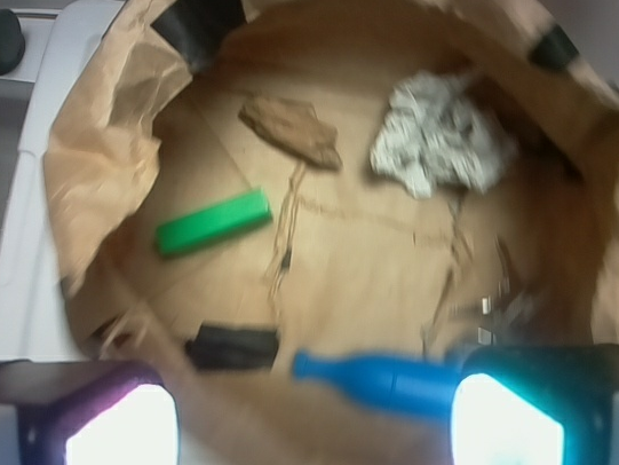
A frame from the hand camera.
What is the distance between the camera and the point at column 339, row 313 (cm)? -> Roughly 23.4 centimetres
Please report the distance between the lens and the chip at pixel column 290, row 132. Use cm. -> Roughly 23.3 centimetres
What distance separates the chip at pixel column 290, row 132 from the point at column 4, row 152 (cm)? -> Roughly 19.1 centimetres
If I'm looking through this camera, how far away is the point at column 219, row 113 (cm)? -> Roughly 23.4 centimetres
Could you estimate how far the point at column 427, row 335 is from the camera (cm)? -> Roughly 23.8 centimetres
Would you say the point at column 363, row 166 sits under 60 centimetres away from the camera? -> Yes
